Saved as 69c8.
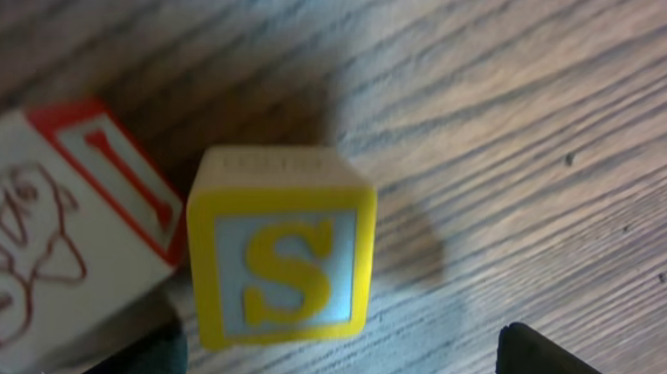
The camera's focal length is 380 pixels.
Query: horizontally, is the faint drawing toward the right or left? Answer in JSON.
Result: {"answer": "left"}
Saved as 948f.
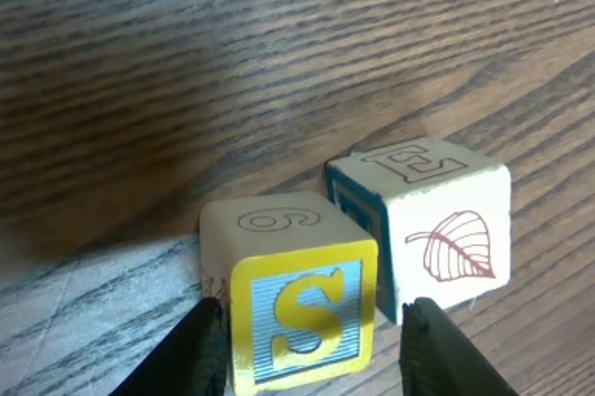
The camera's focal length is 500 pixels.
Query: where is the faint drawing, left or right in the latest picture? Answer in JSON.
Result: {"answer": "right"}
